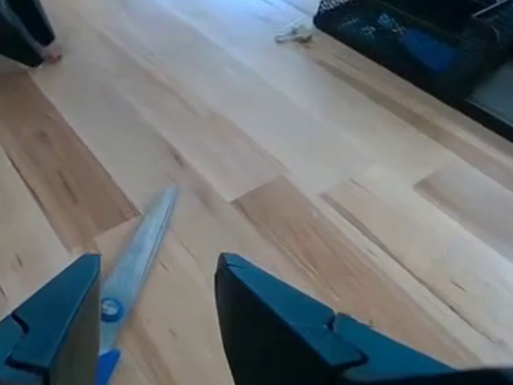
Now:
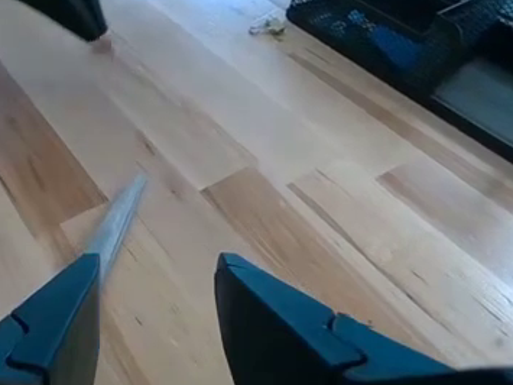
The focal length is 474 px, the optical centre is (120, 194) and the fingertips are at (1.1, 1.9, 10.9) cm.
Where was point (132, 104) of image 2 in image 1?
[160, 116]
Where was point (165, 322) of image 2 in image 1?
[200, 334]
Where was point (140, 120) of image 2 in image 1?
[169, 132]
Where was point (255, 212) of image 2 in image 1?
[286, 222]
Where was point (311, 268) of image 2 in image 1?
[346, 279]
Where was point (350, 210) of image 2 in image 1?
[385, 219]
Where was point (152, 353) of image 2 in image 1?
[186, 365]
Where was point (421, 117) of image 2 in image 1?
[457, 122]
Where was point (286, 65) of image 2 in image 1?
[315, 73]
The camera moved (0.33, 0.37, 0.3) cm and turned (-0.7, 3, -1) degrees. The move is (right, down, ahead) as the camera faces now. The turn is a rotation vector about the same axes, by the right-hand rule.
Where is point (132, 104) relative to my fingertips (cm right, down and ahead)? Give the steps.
Same point in image 1: (160, 116)
Lens distortion: small
Corrected for the turn = (160, 116) rotated by (0.7, -3, 1) degrees = (137, 111)
Disparity in y = 111 - 104 = 7 px, too small to triangulate
Estimated depth: about 29.7 cm
Right of the camera = (x - centre x) * depth / focal length = (132 - 120) * 29.7 / 474 = 0.8 cm
Down from the camera = (y - centre y) * depth / focal length = (104 - 194) * 29.7 / 474 = -5.6 cm
From the fingertips = (right, down, depth) - fingertips = (0.8, -5.6, 29.7) - (1.1, 1.9, 10.9) = (-0.3, -7.5, 18.8) cm
Is that point where the fingertips would close? no
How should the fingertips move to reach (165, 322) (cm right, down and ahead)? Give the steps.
Same point in image 1: (200, 334)
Lens distortion: small
Corrected for the turn = (200, 334) rotated by (0.7, -3, 1) degrees = (172, 328)
Disparity in x = 172 - 165 = 7 px, too small to triangulate
Estimated depth: about 20.3 cm
Right of the camera = (x - centre x) * depth / focal length = (165 - 120) * 20.3 / 474 = 1.9 cm
Down from the camera = (y - centre y) * depth / focal length = (322 - 194) * 20.3 / 474 = 5.5 cm
From the fingertips = (right, down, depth) - fingertips = (1.9, 5.5, 20.3) - (1.1, 1.9, 10.9) = (0.8, 3.6, 9.4) cm
Is that point where the fingertips would close? no
